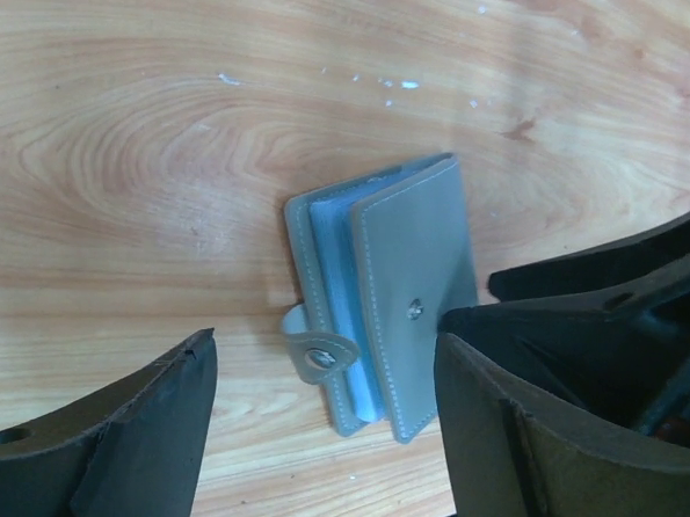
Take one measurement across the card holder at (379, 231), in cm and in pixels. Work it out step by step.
Actual size: about 10.7 cm
Edge pixels: (361, 176), (397, 439)
Size in the image = sqrt((397 - 361)^2 + (439 - 176)^2) = 265 px
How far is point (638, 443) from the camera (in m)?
0.075
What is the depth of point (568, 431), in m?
0.080
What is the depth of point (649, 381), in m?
0.151
